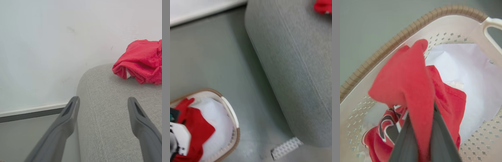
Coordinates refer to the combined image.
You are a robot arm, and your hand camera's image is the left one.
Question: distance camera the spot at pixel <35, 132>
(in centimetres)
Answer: 63.6 cm

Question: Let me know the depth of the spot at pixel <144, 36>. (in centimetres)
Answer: 53.7 cm

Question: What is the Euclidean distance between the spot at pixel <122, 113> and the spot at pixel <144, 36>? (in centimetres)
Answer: 46.1 cm

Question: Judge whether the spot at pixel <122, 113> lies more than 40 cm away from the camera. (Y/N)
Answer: N

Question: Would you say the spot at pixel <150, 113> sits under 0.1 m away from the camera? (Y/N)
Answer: N

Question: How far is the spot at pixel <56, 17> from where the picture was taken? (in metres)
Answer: 0.489 m

